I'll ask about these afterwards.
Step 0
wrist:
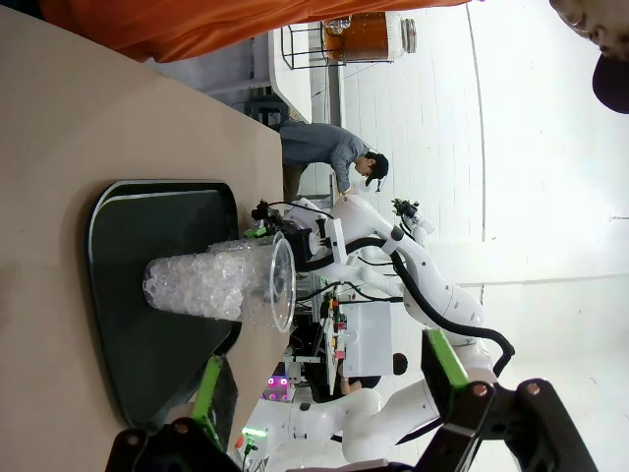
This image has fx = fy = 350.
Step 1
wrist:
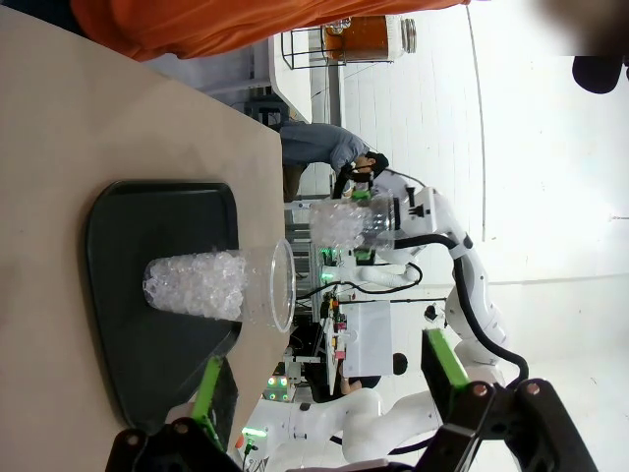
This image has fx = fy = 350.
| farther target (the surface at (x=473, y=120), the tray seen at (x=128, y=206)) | The surface at (x=473, y=120) |
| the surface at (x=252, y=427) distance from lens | 0.83 m |
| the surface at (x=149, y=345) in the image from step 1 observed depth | 0.35 m |
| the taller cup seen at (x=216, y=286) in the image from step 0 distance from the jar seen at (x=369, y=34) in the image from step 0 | 0.83 m |
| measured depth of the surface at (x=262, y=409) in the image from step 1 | 0.87 m |
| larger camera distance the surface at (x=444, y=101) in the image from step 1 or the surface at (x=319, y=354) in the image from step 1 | The surface at (x=444, y=101) in the image from step 1 |
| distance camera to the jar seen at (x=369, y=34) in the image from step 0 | 0.82 m |
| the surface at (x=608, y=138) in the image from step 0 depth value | 3.57 m |
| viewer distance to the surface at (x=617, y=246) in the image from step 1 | 3.86 m |
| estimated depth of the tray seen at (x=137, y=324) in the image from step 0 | 0.33 m |
